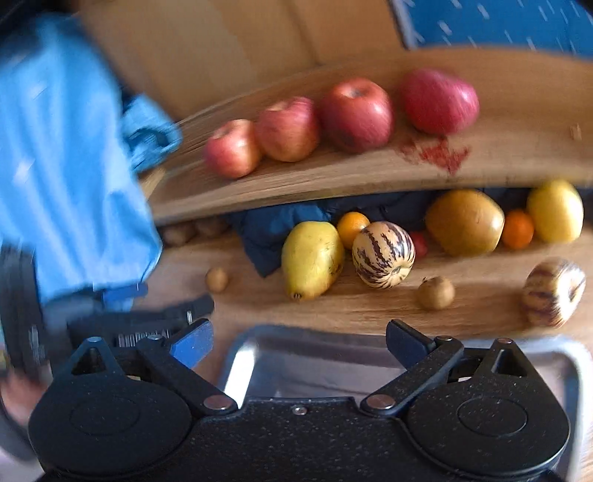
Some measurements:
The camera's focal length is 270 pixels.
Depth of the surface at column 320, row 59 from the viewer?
23.6 cm
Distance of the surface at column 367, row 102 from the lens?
19.7 cm
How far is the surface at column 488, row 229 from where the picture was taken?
17.5 cm
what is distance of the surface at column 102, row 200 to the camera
28.4 cm
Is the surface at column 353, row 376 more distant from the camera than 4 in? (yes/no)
Yes
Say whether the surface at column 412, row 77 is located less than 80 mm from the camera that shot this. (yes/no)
No
